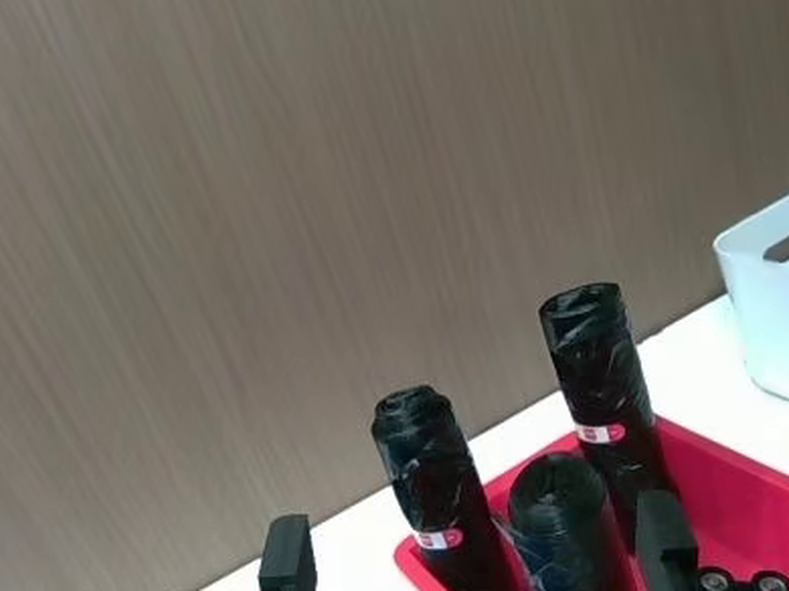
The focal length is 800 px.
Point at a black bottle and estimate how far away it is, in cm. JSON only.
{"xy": [419, 436], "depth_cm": 38.1}
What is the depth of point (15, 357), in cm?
48.7
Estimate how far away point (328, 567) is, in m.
0.555
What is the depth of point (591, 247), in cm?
67.0
